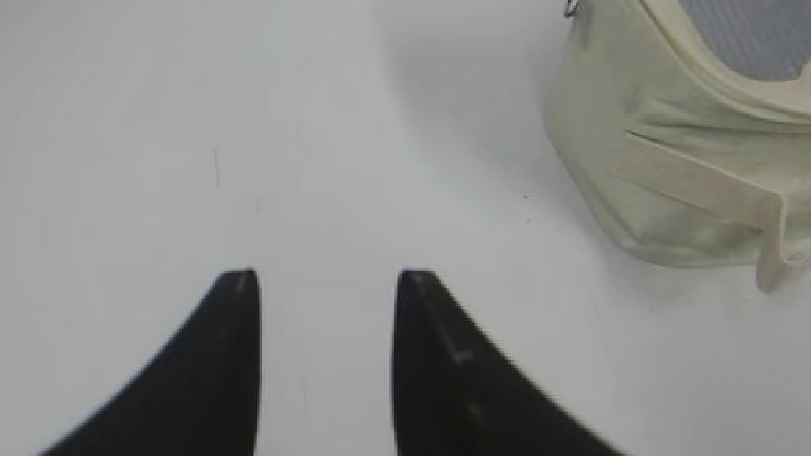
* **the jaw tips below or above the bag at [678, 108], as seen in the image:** below
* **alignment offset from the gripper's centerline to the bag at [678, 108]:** 144 mm to the right; 34 mm down
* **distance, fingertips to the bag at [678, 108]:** 244 mm
